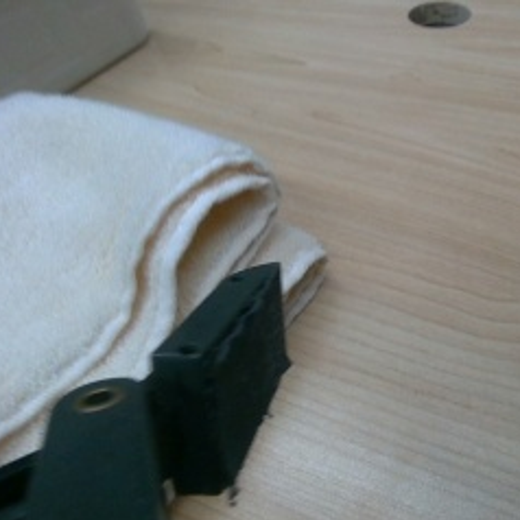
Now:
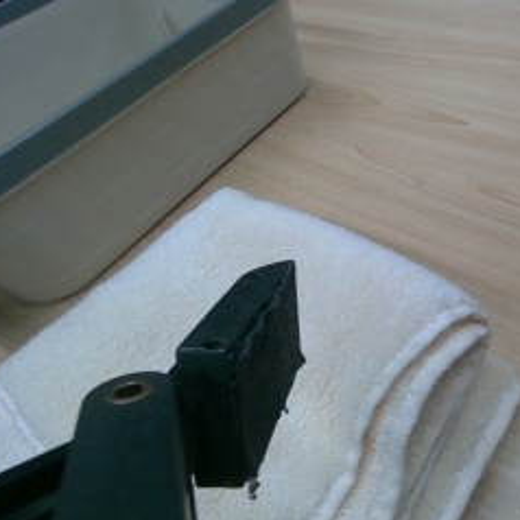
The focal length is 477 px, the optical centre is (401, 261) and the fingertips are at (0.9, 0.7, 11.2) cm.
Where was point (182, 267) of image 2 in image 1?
out of view
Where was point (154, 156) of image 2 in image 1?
out of view
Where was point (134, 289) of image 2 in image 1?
out of view
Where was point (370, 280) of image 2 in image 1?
[155, 142]
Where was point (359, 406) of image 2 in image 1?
[132, 245]
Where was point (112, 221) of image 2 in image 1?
out of view
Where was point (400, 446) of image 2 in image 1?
[170, 272]
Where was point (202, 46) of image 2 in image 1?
out of view
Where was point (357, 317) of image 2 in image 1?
[139, 174]
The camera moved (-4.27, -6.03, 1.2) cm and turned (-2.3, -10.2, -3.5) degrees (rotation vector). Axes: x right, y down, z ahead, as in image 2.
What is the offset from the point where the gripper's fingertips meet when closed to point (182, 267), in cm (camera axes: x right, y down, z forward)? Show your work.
In image 1: out of view, so can't triangulate
Depth ≈ 18.8 cm
Right of the camera = (x - centre x) × depth / focal length = (182 - 401) × 18.8 / 477 = -8.6 cm
Down from the camera = (y - centre y) × depth / focal length = (267 - 261) × 18.8 / 477 = 0.2 cm
From the fingertips = (right, down, depth) - fingertips = (-8.6, 0.2, 18.8) - (0.9, 0.7, 11.2) = (-9.5, -0.5, 7.6) cm
Between the fingers? no
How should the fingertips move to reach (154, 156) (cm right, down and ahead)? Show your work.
In image 1: out of view, so can't triangulate
Depth ≈ 27.2 cm
Right of the camera ≈ -14.2 cm
Down from the camera ≈ -6.1 cm
From the fingertips = (right, down, depth) - fingertips = (-14.2, -6.1, 27.2) - (0.9, 0.7, 11.2) = (-15.1, -6.8, 16.0) cm
Between the fingers? no
